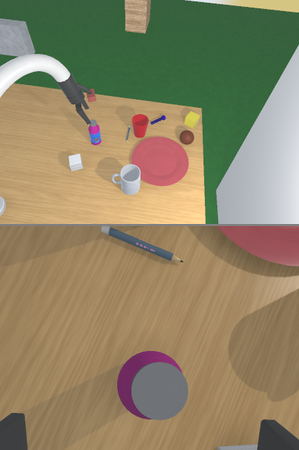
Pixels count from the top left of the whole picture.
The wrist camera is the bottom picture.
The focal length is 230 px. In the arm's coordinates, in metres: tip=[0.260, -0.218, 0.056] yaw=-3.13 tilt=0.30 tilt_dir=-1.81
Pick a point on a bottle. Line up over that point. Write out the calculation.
Bottle: at (152, 386)
Spot straight below the gripper: (135, 408)
Error right in the image ≈ 0.007 m
Error up in the image ≈ 0.016 m
Image right, in the arm's axes = (cos(yaw), sin(yaw)) = (cos(-3.13), sin(-3.13)) = (-1.000, -0.012)
Image up, in the arm's axes = (-sin(yaw), cos(yaw)) = (0.012, -1.000)
Move = error right × image right + error up × image up = 0.007 × (-1.000, -0.012) + 0.016 × (0.012, -1.000) = (-0.007, -0.016) m
New position = tip + move = (0.260, -0.218) + (-0.007, -0.016) = (0.253, -0.234) m
Length of the move = √((-0.007)² + (-0.016)²) = 0.017 m
Already lined up (within 0.02 m)? 0.017 < 0.02, so yes
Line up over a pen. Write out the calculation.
Pen: at (139, 243)
Spot straight below the gripper: (135, 408)
Error right in the image ≈ 0.005 m
Error up in the image ≈ 0.166 m
Image right, in the arm's axes = (cos(yaw), sin(yaw)) = (cos(-3.13), sin(-3.13)) = (-1.000, -0.012)
Image up, in the arm's axes = (-sin(yaw), cos(yaw)) = (0.012, -1.000)
Move = error right × image right + error up × image up = 0.005 × (-1.000, -0.012) + 0.166 × (0.012, -1.000) = (-0.003, -0.166) m
New position = tip + move = (0.260, -0.218) + (-0.003, -0.166) = (0.257, -0.384) m
Length of the move = √((-0.003)² + (-0.166)²) = 0.166 m
Already lined up (within 0.02 m)? 0.166 ≥ 0.02, so no
